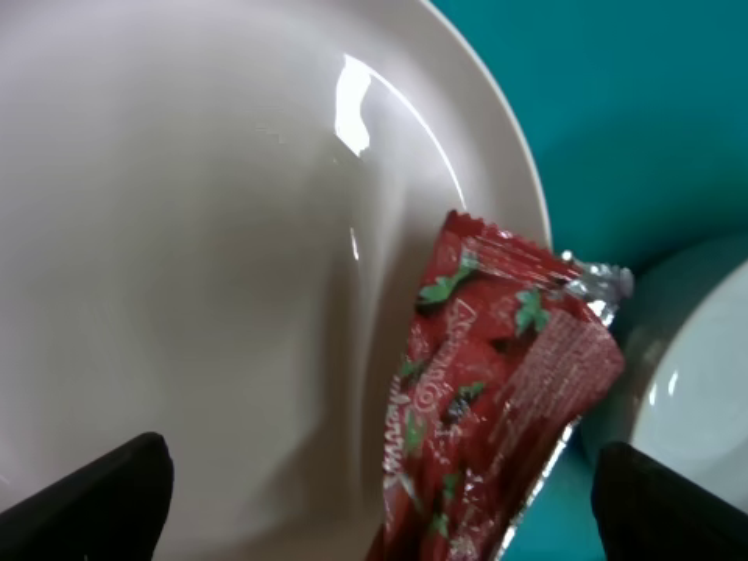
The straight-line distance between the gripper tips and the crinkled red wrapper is 1.7 inches.
